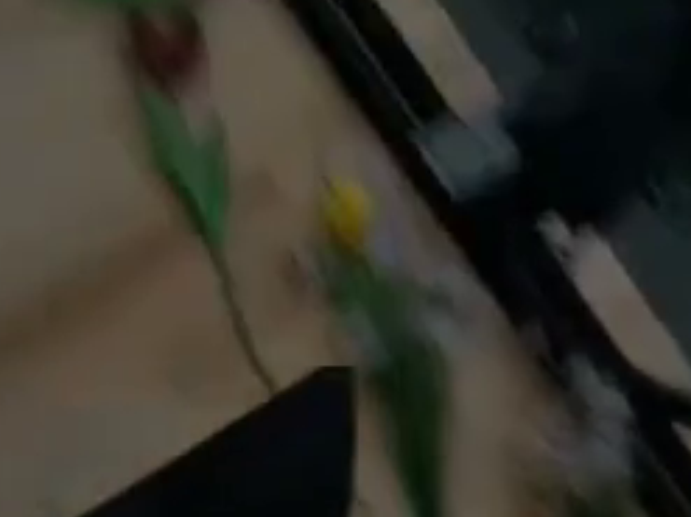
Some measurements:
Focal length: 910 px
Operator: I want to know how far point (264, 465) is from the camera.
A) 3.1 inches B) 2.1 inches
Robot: A
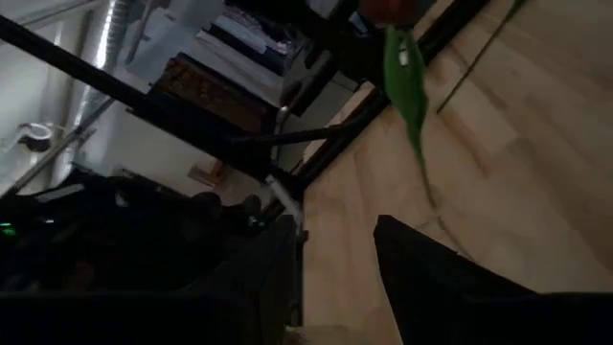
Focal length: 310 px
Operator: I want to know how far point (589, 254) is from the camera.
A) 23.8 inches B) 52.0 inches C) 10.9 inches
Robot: C
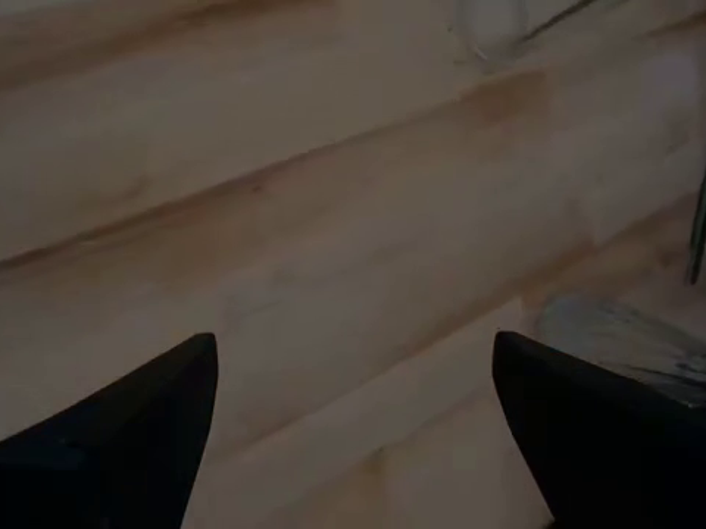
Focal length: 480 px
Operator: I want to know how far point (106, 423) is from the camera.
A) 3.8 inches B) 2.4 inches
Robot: B
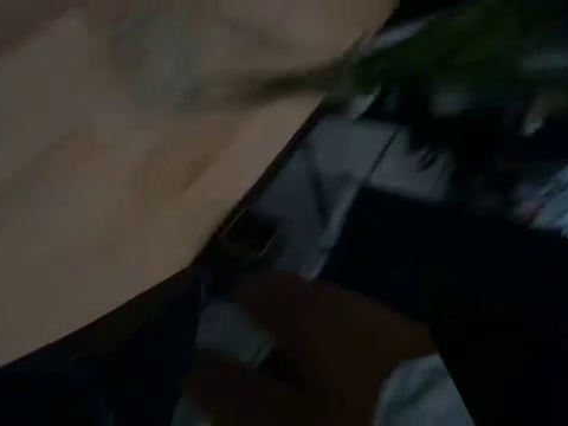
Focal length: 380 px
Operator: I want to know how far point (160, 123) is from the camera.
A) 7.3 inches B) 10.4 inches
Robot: B
